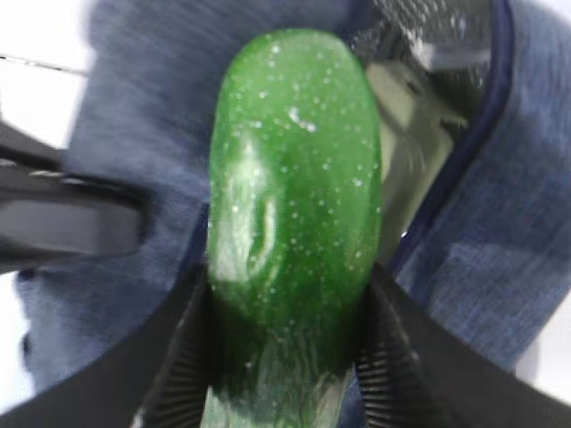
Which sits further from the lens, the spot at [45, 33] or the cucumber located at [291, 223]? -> spot at [45, 33]
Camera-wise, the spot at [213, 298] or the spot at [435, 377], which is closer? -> spot at [435, 377]
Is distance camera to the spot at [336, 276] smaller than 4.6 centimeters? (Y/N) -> N.
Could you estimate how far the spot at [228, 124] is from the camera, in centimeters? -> 9.0
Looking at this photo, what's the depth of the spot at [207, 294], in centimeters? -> 9.9
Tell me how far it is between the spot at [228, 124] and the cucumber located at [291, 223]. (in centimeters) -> 2.4
